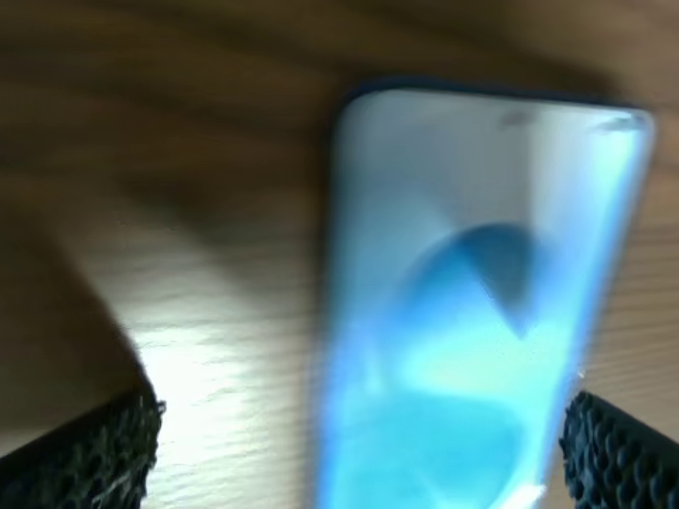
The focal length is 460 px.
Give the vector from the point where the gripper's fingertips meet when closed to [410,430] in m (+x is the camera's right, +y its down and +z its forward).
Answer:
(0.014, 0.011, 0.021)

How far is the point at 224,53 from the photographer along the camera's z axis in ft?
0.254

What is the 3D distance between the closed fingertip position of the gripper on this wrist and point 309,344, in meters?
0.019

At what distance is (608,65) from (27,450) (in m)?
0.135

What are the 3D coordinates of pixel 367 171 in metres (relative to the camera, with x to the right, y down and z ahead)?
(0.006, -0.016, 0.091)

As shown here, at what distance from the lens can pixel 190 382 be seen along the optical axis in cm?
9.8

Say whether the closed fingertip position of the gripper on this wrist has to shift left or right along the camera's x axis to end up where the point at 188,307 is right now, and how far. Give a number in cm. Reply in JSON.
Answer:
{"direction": "left", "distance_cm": 3.3}

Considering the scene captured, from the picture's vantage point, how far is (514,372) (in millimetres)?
121

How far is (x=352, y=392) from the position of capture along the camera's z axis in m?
0.108

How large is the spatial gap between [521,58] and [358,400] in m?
0.085

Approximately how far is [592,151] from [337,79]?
6.3 centimetres

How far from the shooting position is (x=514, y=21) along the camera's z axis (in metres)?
0.092

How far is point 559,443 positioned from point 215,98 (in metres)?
0.152

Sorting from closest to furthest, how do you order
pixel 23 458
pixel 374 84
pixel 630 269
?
pixel 23 458 → pixel 374 84 → pixel 630 269

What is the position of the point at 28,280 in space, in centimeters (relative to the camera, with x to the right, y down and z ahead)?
(-5.3, 0.4, 8.1)

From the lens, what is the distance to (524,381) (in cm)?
12.4

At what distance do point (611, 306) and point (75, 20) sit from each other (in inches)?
5.79

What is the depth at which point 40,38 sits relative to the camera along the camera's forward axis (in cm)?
6.9

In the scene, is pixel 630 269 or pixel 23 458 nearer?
pixel 23 458

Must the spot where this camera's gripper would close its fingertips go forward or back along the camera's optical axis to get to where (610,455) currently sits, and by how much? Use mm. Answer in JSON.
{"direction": "back", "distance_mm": 20}

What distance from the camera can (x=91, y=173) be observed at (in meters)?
0.078

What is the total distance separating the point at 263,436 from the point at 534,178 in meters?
0.087

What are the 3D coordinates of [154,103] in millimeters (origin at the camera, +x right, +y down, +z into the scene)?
(-30, -25, 77)

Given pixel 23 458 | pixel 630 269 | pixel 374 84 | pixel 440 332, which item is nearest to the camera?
pixel 23 458

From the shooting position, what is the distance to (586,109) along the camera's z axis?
10.1 cm

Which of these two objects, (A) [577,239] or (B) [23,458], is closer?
(B) [23,458]

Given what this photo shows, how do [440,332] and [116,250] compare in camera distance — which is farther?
[440,332]
